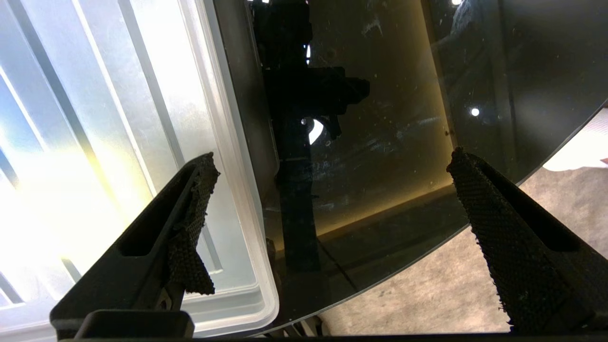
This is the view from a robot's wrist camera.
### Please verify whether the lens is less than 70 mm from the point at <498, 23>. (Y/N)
N

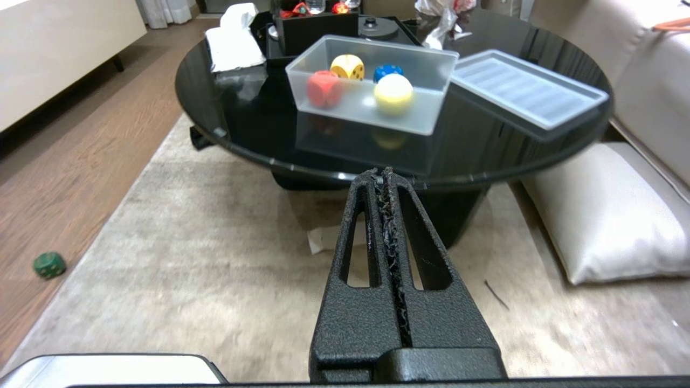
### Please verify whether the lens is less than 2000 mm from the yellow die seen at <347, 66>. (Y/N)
Y

